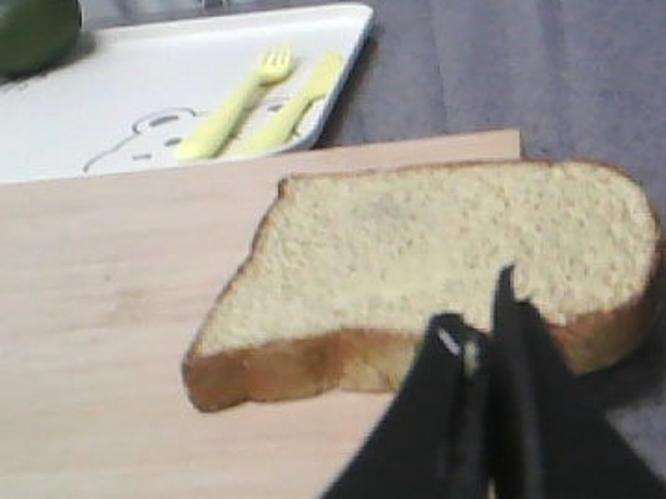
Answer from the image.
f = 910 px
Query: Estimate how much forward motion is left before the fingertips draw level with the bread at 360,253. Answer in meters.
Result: 0.172 metres
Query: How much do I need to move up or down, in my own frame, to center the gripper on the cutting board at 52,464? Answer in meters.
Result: down by 0.107 metres
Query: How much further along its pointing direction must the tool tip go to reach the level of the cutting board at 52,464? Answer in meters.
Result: 0.109 metres
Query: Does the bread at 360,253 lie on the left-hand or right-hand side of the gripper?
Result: left
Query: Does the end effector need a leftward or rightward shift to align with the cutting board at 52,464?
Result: left
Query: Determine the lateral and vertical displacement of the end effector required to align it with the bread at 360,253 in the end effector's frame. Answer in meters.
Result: left by 0.040 metres, down by 0.075 metres
